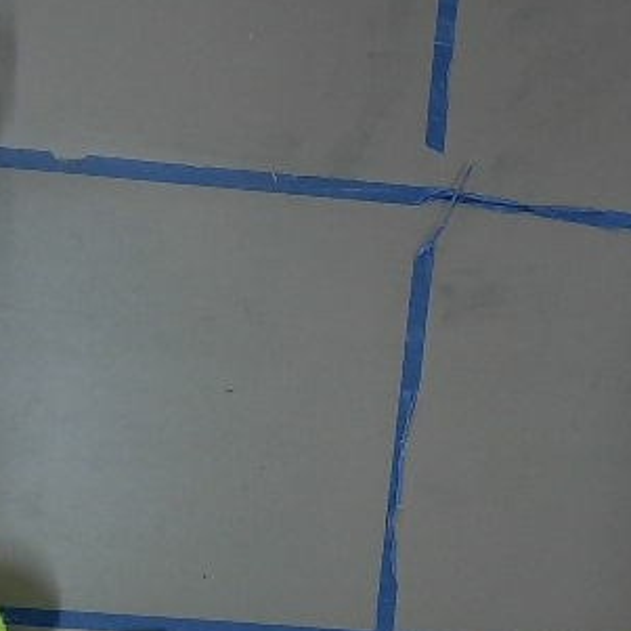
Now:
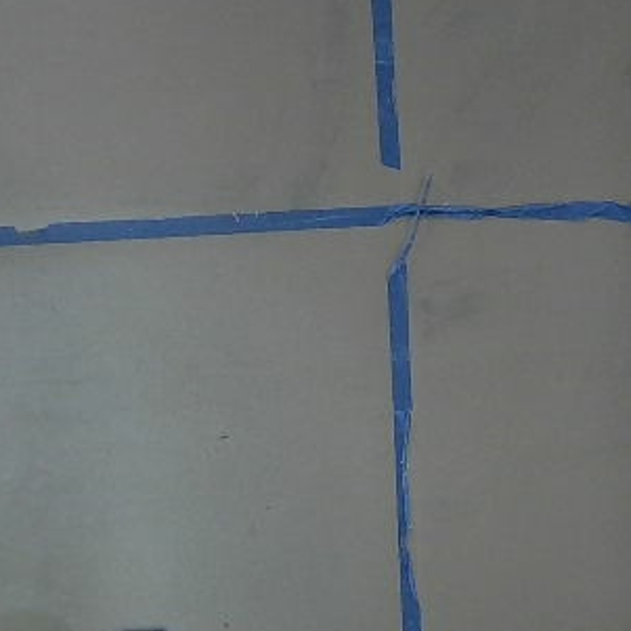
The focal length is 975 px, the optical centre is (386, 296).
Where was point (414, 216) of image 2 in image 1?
[449, 201]
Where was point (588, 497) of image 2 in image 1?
[578, 503]
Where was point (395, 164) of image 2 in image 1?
[438, 147]
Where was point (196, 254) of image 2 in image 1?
[228, 207]
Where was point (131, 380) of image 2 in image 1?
[146, 322]
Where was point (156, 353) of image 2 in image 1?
[175, 299]
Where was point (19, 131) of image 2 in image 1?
[71, 58]
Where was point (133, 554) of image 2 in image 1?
[123, 493]
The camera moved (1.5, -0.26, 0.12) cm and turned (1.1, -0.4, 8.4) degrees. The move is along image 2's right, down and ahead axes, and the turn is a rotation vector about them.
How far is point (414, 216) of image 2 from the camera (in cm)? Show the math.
Same point in image 1: (449, 201)
Lens distortion: small
Without the rotation = (449, 201) rotated by (-1.1, 0.4, -8.4) degrees = (443, 211)
Disparity in x = 443 - 414 = 29 px
Pixels from centre = 443 - 386 = 57 px
Depth = (focal length * move right - pixels from centre * move ahead) / disparity = (975 * 1.5 - 57 * 0.12) / 29 = (1462.5 - 6.84) / 29 = 1455.66 / 29 = 50.2 cm
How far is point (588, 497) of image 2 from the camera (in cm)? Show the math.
Same point in image 1: (578, 503)
Lens distortion: small
Without the rotation = (578, 503) rotated by (-1.1, 0.4, -8.4) degrees = (616, 492)
Disparity in x = 616 - 588 = 28 px
Pixels from centre = 616 - 386 = 230 px
Depth = (focal length * move right - pixels from centre * move ahead) / disparity = (975 * 1.5 - 230 * 0.12) / 28 = (1462.5 - 27.6) / 28 = 1434.9 / 28 = 51.2 cm
